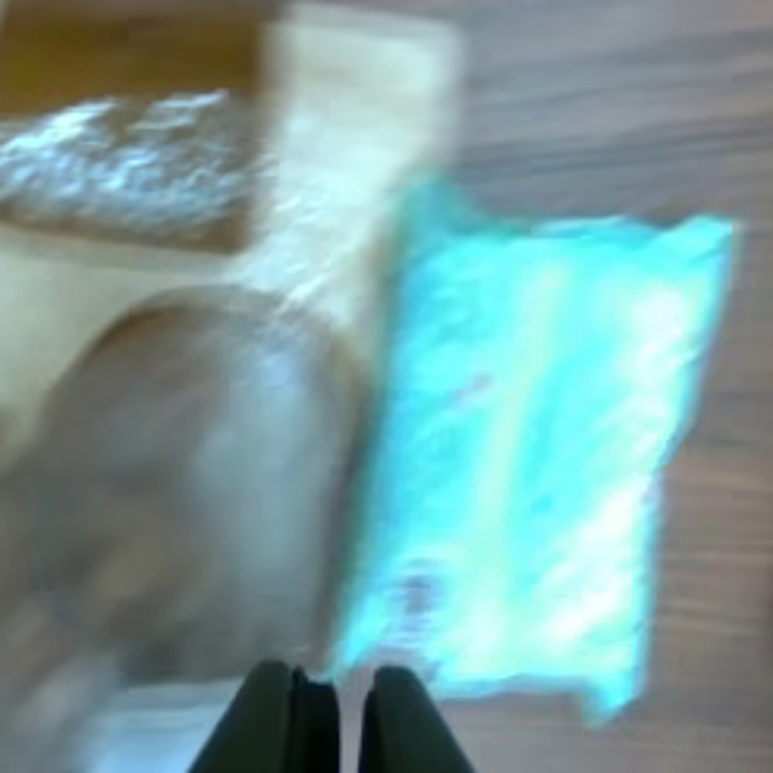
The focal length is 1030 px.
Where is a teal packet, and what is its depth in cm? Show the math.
Pixel: (557, 309)
Opposite edges: (493, 691), (572, 220)
Apparent span = √((572 − 493)² + (691 − 220)²) = 478 px
Real span ≈ 11.4 cm
Distance = focal length × real span / apparent span = 1030 × 11.4 / 478 = 24.6 cm
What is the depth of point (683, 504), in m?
0.274
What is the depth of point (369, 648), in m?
0.249
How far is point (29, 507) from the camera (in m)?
0.237
